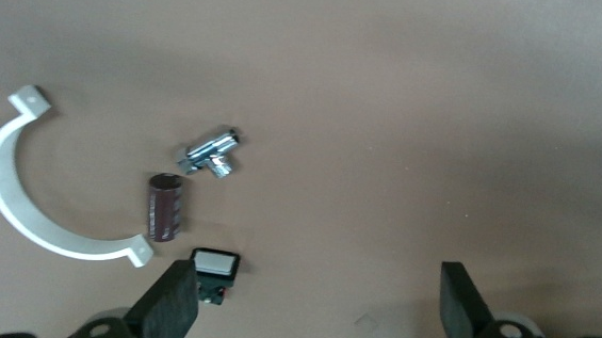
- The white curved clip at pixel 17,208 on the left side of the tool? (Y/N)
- Y
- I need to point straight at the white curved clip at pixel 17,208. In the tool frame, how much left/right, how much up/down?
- Left by 30.7 cm, down by 3.6 cm
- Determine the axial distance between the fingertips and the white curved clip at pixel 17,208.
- Approximately 23.0 cm
